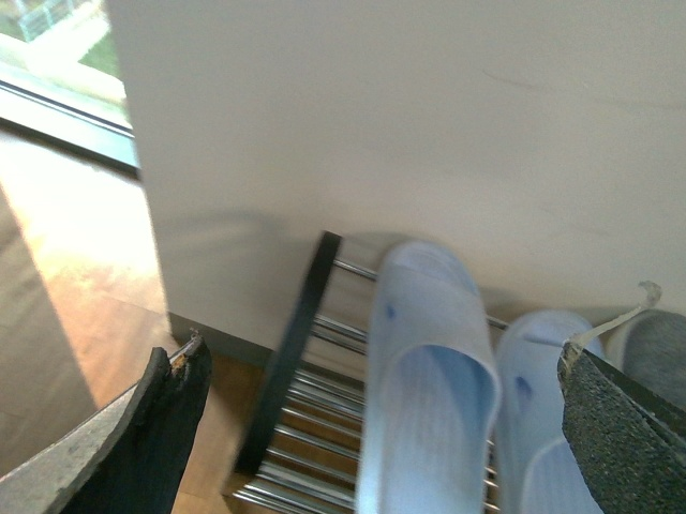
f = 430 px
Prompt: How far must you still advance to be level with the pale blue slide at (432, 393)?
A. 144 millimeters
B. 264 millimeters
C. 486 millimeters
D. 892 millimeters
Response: A.

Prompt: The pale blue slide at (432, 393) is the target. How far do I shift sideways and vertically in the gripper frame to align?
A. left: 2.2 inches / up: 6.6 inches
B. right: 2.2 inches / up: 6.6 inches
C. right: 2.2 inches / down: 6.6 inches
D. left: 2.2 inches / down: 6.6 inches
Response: C.

